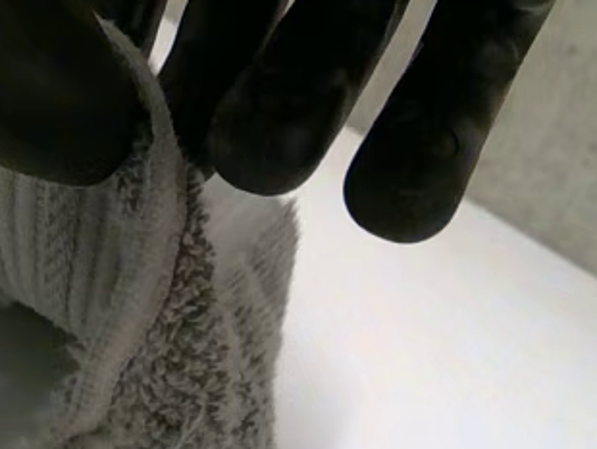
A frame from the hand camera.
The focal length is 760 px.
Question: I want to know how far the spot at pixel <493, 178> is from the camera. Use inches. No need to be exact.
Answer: 26 inches

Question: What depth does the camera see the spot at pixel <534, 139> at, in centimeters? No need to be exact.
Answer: 66 centimeters

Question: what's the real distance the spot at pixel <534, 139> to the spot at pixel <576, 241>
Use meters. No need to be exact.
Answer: 0.09 meters

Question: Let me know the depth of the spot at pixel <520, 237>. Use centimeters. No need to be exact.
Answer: 65 centimeters

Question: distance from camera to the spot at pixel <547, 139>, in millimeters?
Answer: 654 millimeters

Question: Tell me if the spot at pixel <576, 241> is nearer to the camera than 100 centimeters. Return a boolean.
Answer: true

